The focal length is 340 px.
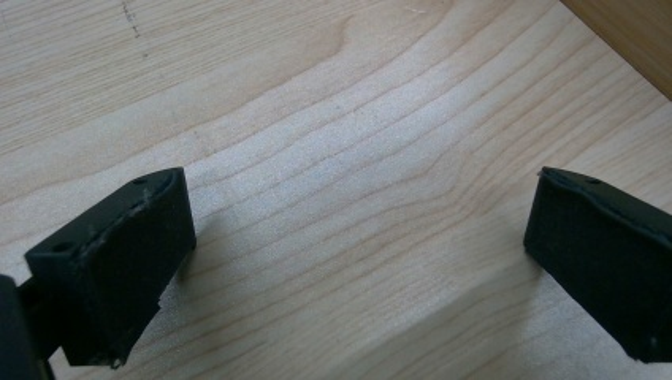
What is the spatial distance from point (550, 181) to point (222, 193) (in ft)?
0.274

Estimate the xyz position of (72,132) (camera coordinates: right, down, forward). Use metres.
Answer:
(-0.081, -0.018, 0.105)

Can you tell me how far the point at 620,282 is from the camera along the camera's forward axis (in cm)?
6.2

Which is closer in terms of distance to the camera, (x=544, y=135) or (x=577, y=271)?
(x=577, y=271)

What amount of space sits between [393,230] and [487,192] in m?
0.030

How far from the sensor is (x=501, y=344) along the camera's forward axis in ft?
0.275

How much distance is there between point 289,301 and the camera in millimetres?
87

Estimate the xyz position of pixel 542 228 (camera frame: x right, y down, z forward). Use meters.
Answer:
(0.048, 0.009, 0.079)

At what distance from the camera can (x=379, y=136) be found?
10.6 cm

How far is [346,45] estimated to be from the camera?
12.0 cm

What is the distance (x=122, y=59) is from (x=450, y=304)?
13.0 cm

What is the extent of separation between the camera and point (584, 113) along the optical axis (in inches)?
4.32

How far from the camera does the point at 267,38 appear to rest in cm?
12.1

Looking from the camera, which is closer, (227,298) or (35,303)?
(35,303)

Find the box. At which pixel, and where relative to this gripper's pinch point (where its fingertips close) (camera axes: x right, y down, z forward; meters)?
(634, 32), offset (0.088, -0.058, 0.000)

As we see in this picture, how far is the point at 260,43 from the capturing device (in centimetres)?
12.0

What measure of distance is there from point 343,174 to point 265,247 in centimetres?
3.0

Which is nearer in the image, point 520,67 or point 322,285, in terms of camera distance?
point 322,285
